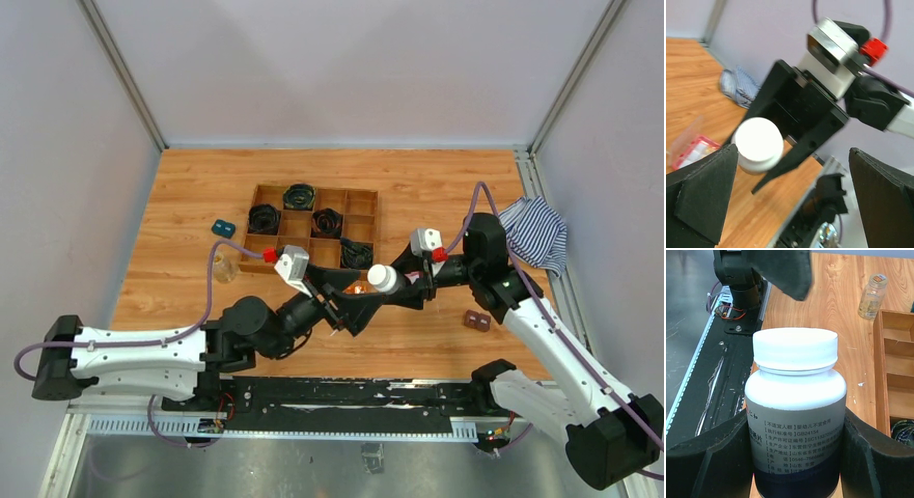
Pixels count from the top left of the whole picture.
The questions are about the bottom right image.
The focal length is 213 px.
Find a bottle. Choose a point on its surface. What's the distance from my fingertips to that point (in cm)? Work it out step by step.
Where the fingertips would meet: pixel (798, 407), depth ≈ 14.9 cm
Bottle: pixel (796, 414), depth ≈ 8.5 cm
Ahead = object depth - fingertip depth = 8.5 - 14.9 = -6.4 cm
Right of the fingertips ≈ 0.2 cm
Down from the fingertips ≈ -0.6 cm
Straight-line distance = √(ahead² + right² + down²) = √((-6.4)² + 0.2² + (-0.6)²) = 6.4 cm
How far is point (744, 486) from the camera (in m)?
0.10
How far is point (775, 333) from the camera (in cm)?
9.2
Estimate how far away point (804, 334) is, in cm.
9.3
